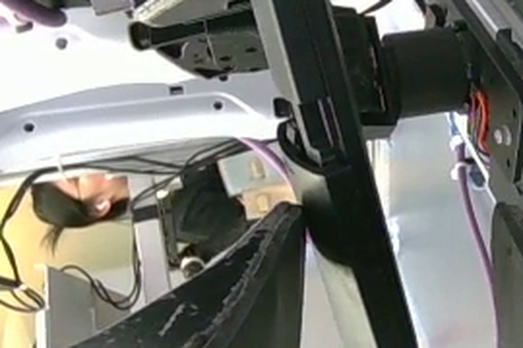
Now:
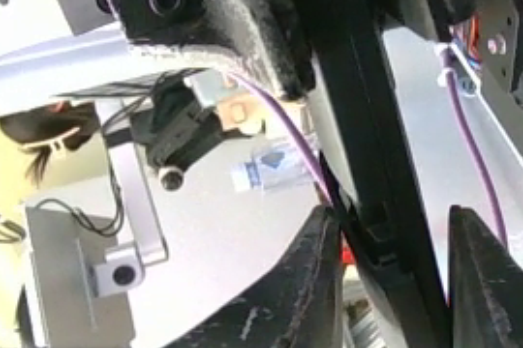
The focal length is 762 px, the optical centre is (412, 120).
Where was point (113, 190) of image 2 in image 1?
[134, 266]
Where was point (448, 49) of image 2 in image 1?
[462, 144]
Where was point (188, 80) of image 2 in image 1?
[218, 165]
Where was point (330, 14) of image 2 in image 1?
moved
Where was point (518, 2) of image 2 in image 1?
out of view
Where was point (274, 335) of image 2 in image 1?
on the gripper
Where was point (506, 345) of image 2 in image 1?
on the gripper
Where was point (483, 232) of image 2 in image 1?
on the gripper
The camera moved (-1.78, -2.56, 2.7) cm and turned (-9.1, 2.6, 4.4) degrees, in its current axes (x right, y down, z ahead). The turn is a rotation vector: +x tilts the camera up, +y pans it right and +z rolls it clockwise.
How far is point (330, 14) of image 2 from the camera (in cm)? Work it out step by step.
Same point in image 1: it moved, so can't triangulate
Depth by eye: about 9.2 cm
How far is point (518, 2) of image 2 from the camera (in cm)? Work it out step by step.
Same point in image 1: out of view, so can't triangulate
Depth by eye: about 43.7 cm
